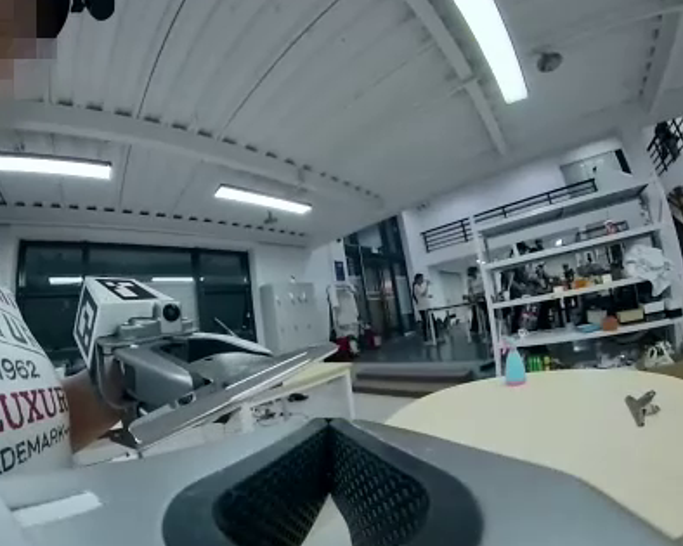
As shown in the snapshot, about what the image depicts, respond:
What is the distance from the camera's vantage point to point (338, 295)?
4.938m

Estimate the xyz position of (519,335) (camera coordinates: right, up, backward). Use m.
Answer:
(1.898, -0.653, -2.464)

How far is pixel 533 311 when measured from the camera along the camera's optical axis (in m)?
2.611

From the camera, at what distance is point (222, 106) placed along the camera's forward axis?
1.747m

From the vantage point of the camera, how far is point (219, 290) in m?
3.893

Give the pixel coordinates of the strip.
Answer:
[231, 389]

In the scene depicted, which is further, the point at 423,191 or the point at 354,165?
the point at 423,191

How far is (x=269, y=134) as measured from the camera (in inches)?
86.11

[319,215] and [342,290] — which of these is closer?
[319,215]

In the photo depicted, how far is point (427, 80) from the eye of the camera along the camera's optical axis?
1780 mm

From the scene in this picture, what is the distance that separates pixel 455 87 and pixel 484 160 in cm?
142.5

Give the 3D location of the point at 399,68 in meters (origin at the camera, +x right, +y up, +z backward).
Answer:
(0.442, 1.523, -1.657)

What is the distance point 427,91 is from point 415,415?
232.2cm

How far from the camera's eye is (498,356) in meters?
2.520

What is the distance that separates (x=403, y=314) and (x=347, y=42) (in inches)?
199.51

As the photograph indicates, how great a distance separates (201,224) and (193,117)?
210.9 centimetres

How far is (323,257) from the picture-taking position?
197.35 inches

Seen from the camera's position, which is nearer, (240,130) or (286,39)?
(286,39)
